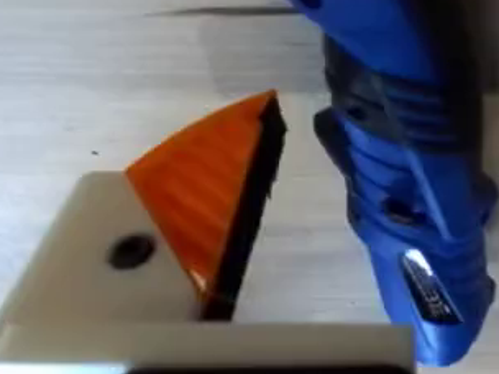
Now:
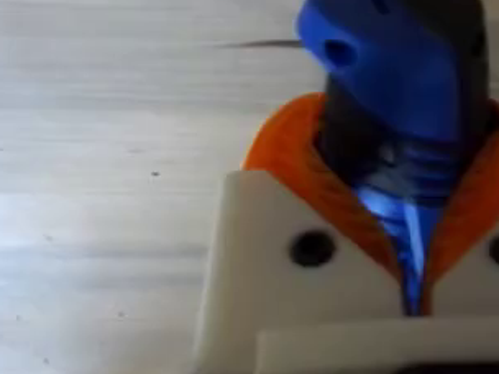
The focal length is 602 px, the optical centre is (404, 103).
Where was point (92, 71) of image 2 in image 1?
[17, 44]
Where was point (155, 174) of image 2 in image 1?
[98, 153]
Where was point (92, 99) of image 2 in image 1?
[22, 74]
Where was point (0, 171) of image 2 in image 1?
out of view
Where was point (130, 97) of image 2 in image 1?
[61, 72]
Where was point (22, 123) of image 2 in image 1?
out of view
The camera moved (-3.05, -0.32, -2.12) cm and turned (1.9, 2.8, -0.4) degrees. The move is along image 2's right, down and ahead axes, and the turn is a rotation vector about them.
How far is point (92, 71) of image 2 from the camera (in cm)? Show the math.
Same point in image 1: (17, 44)
Lens distortion: small
Corrected for the turn = (17, 44) rotated by (-1.9, -2.8, 0.4) degrees = (-24, 60)
Disparity in x = -24 - 92 = -116 px
Pixels from centre = -24 - 404 = -428 px
Depth = (focal length · move right - pixels from centre · move ahead) / disparity = (602 · (-3.05) - (-428) · (-2.12)) / (-116) = (-1836.1 - 907.36) / (-116) = -2743.46 / (-116) = 23.7 cm
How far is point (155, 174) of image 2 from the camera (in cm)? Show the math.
Same point in image 1: (98, 153)
Lens distortion: small
Corrected for the turn = (98, 153) rotated by (-1.9, -2.8, 0.4) degrees = (58, 172)
Disparity in x = 58 - 155 = -97 px
Pixels from centre = 58 - 404 = -346 px
Depth = (focal length · move right - pixels from centre · move ahead) / disparity = (602 · (-3.05) - (-346) · (-2.12)) / (-97) = (-1836.1 - 733.52) / (-97) = -2569.62 / (-97) = 26.5 cm
